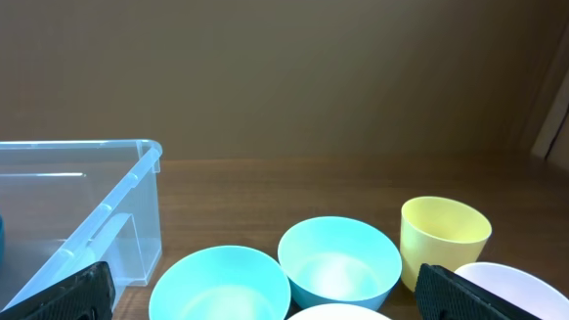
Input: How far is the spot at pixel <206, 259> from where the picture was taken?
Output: 310 mm
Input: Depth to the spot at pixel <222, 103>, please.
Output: 588 mm
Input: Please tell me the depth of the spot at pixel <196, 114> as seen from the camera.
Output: 592 mm
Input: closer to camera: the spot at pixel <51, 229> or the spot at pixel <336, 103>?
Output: the spot at pixel <51, 229>
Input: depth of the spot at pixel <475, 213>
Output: 317 mm
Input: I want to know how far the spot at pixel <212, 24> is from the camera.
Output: 530 mm
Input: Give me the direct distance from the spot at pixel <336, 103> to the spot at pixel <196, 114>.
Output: 267 mm
